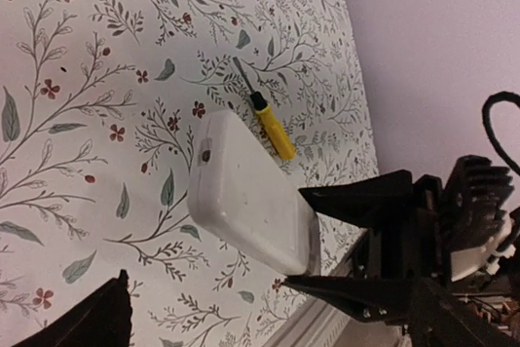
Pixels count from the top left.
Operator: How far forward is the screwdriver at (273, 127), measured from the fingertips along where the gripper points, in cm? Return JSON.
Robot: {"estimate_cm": 29.1}
